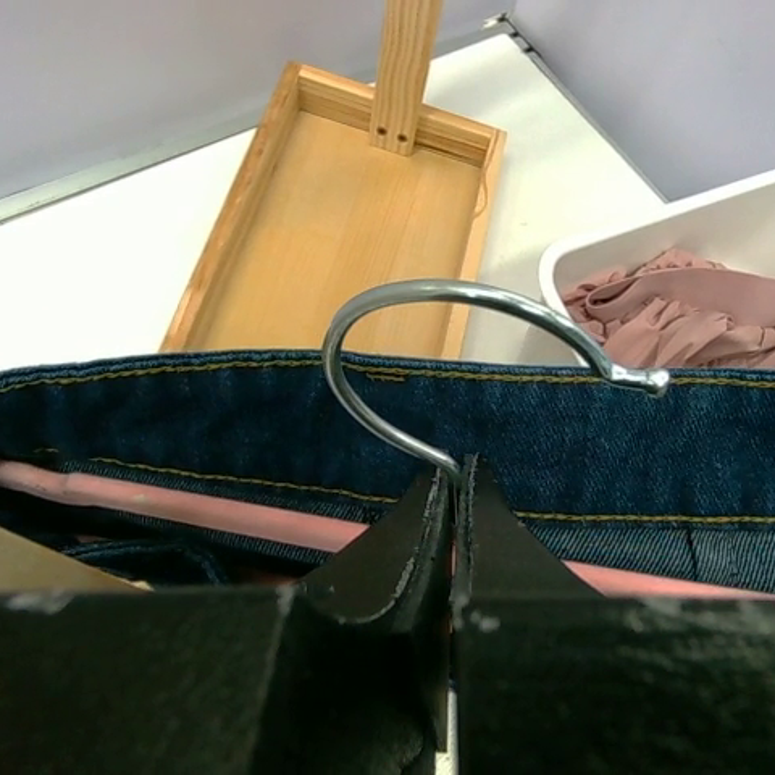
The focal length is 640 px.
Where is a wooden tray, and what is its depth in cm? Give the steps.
Pixel: (343, 210)
Opposite edges: (246, 155), (481, 259)
Apparent size = √((481 - 246)² + (259 - 155)²) = 257 px
Real size ≈ 23.9 cm
Distance = focal length · real size / apparent size = 640 · 23.9 / 257 = 59.5 cm
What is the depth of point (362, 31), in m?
0.696
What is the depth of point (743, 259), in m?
0.688
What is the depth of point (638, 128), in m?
0.799
